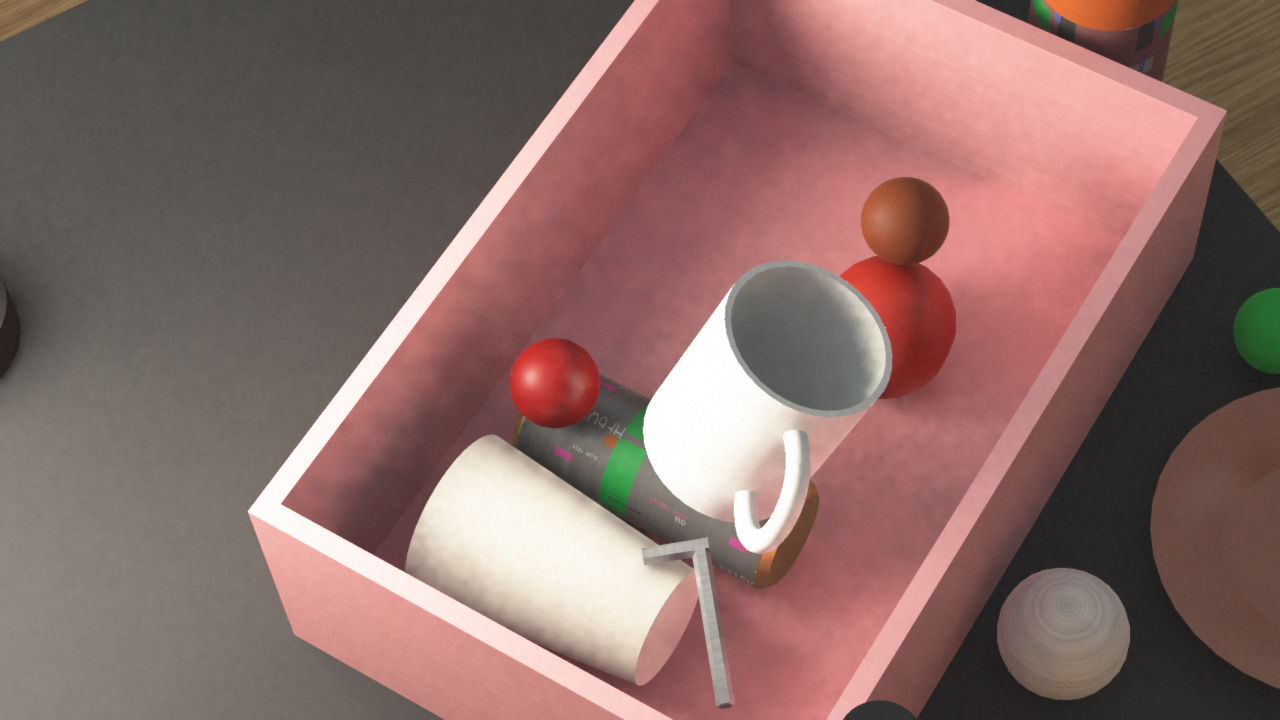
(1) Need depth of the mug @ 747,426 from the camera.
Solution: roughly 1.103 meters
(2) Find the distance between the ball @ 1063,633 and the camera.
Solution: roughly 1.140 meters
(3) What's the depth to point 511,241?
Solution: roughly 1.212 meters
(4) Determine the distance from the hex key @ 707,605 to the mug @ 747,426.
Solution: roughly 0.083 meters
(5) camera to point 1214,651 distance pls
Solution: roughly 1.173 meters
(6) Estimate the camera's range to the hex key @ 707,605.
Solution: roughly 1.133 meters
